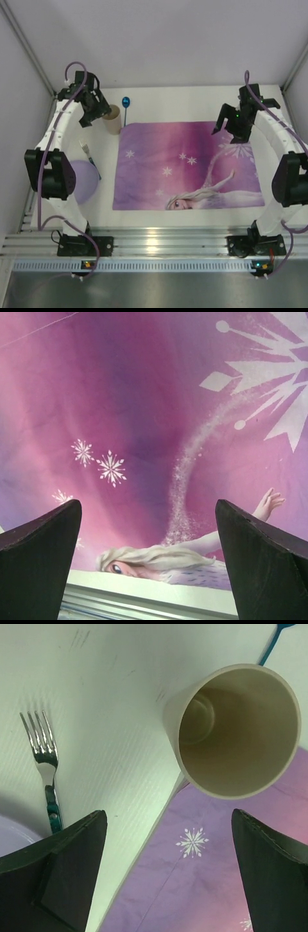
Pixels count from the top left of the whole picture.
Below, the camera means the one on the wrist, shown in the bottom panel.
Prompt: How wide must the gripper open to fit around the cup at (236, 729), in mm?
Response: 84 mm

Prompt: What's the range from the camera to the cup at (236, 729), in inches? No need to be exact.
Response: 10 in

